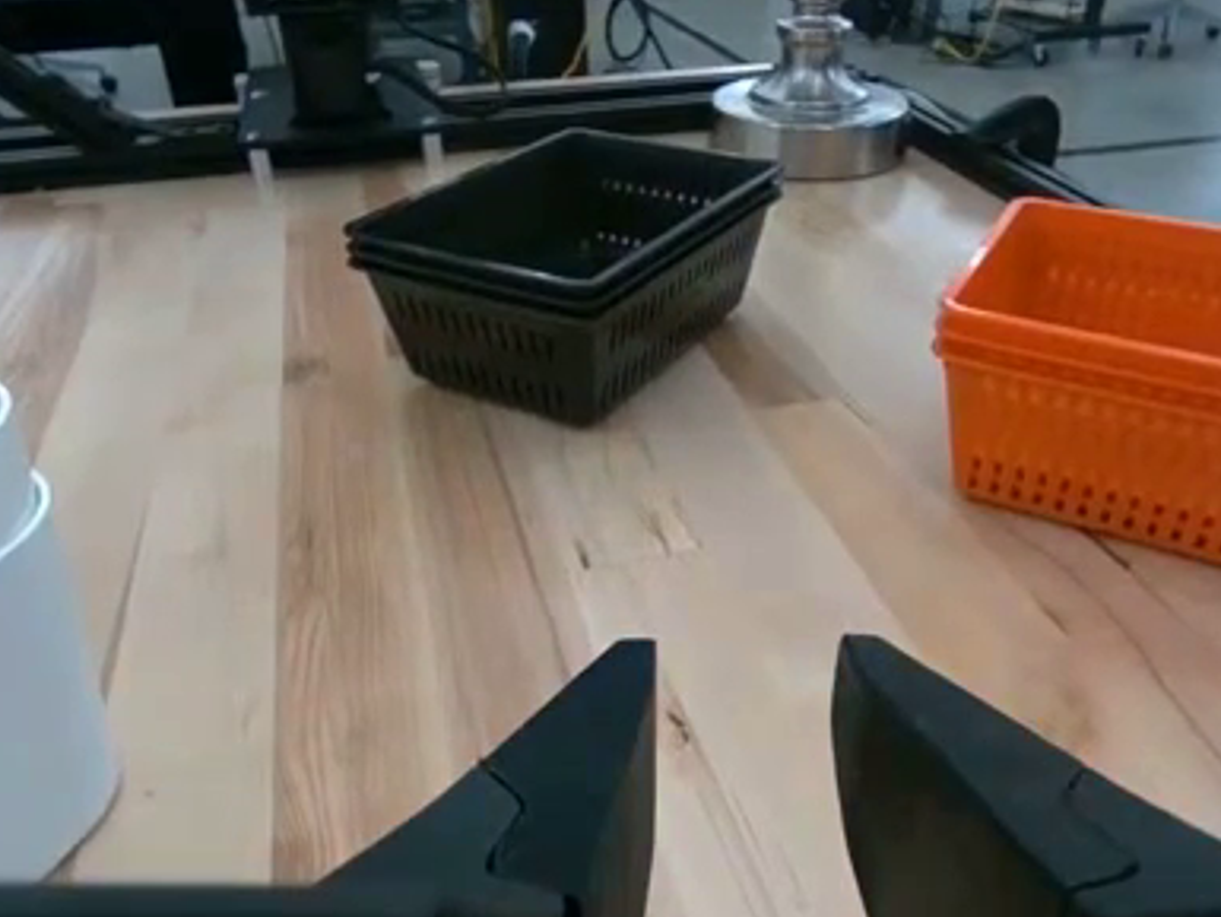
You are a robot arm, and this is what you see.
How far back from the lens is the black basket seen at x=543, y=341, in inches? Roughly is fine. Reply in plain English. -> The camera is separated from the black basket seen at x=543, y=341 by 14 inches.
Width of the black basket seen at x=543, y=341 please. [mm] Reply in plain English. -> The span of the black basket seen at x=543, y=341 from edge to edge is 165 millimeters.
